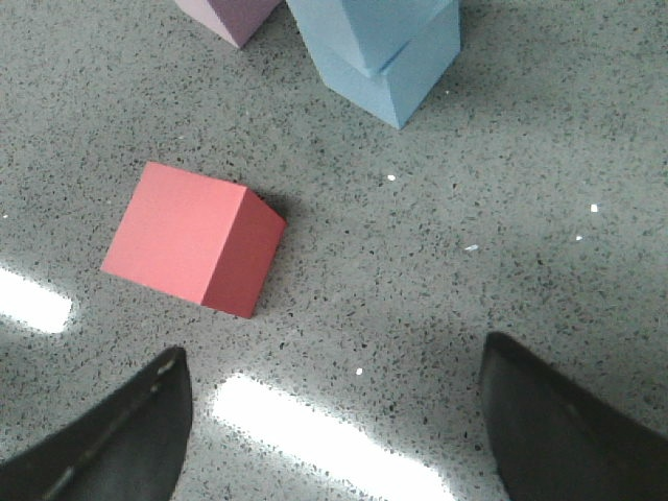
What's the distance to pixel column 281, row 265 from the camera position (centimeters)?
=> 30.3 cm
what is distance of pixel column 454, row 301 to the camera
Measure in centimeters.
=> 27.4 cm
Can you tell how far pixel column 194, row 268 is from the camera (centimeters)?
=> 24.9 cm
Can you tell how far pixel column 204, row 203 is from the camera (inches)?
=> 10.1 in
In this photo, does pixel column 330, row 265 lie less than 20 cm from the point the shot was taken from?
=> no
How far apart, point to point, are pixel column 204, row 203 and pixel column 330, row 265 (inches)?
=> 3.2 in
